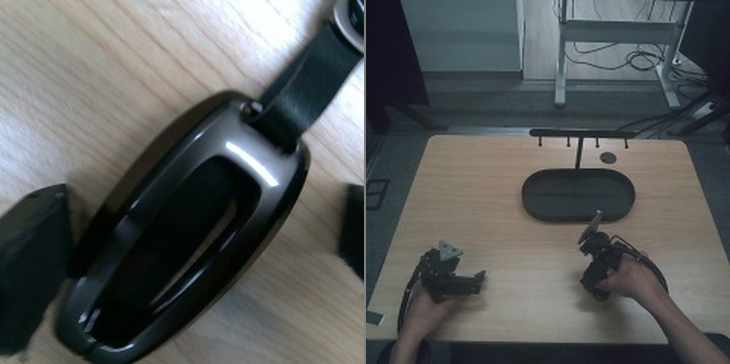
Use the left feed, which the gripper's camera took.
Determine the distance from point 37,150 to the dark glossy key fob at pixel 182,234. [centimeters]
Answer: 5.0 cm.
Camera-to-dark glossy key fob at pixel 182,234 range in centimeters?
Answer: 7.9 cm.
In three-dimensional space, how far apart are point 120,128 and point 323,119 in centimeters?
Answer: 5.7 cm.
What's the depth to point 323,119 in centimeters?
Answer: 9.2 cm.
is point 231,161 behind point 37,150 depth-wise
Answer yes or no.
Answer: No.
